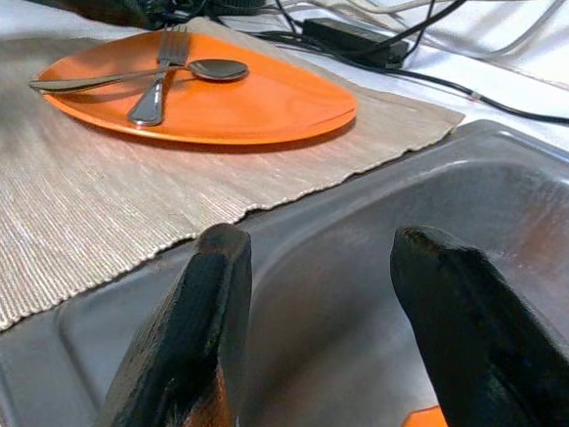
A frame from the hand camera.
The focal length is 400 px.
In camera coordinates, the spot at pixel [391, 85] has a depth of 42.9 cm.
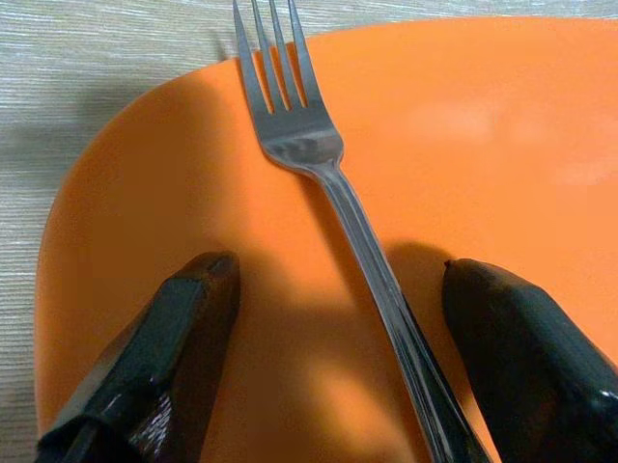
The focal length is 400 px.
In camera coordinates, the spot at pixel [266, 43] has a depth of 13.0 cm.
